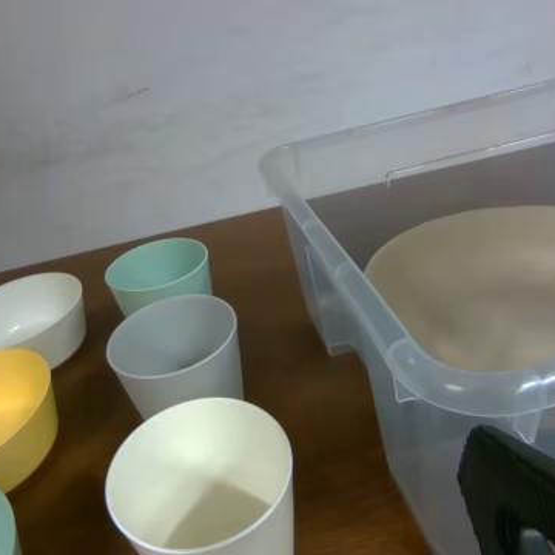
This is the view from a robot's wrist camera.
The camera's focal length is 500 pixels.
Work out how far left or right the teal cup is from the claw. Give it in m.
left by 0.055
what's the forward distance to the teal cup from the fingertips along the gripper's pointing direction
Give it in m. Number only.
0.290
